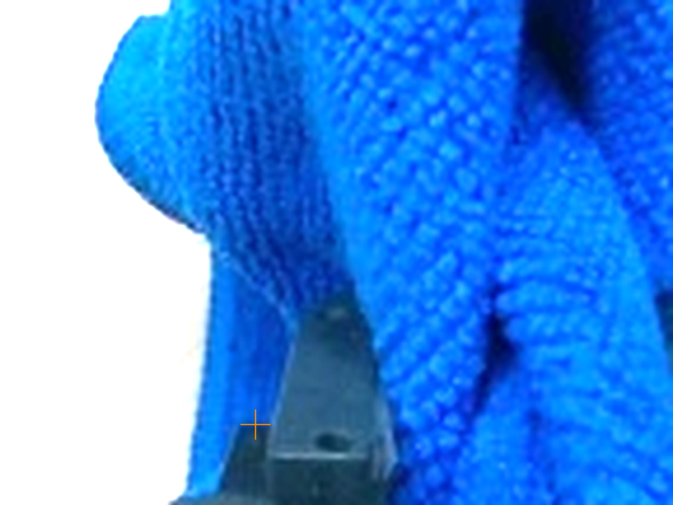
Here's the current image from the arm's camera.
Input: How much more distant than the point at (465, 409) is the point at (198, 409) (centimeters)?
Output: 7.0 centimeters
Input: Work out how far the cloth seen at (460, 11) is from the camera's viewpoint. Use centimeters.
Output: 8.8 centimeters
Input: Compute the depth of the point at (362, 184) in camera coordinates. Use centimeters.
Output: 9.1 centimeters
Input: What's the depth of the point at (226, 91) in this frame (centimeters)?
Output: 10.0 centimeters
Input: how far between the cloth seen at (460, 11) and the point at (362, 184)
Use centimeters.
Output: 1.7 centimeters
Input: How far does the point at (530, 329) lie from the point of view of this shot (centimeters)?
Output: 8.7 centimeters
